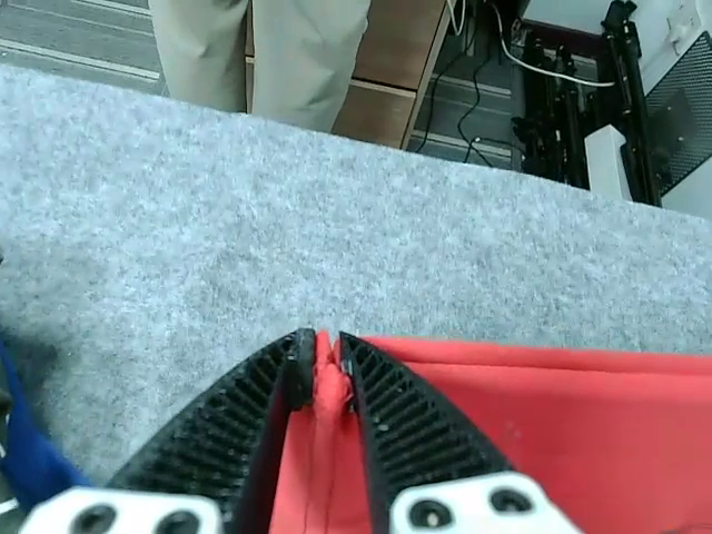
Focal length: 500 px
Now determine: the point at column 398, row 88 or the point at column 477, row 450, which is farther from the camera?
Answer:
point at column 398, row 88
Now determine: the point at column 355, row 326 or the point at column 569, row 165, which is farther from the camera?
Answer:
point at column 569, row 165
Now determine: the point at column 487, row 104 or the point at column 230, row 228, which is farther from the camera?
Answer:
point at column 487, row 104
